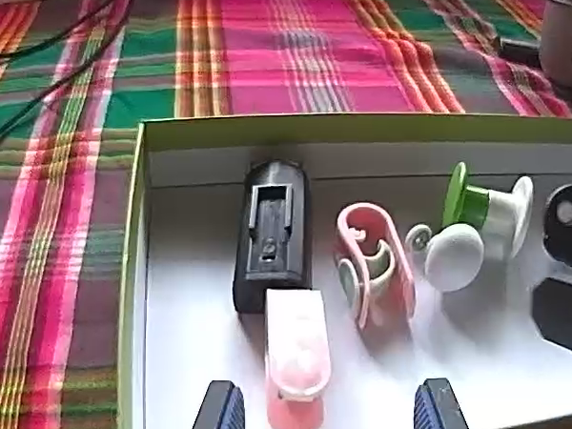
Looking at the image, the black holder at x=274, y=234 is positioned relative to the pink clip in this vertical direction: up.
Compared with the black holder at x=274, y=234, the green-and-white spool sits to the right in the photo.
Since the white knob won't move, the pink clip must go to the right in the image to meet it.
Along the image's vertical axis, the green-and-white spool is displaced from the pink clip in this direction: up.
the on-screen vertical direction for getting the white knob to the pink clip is down
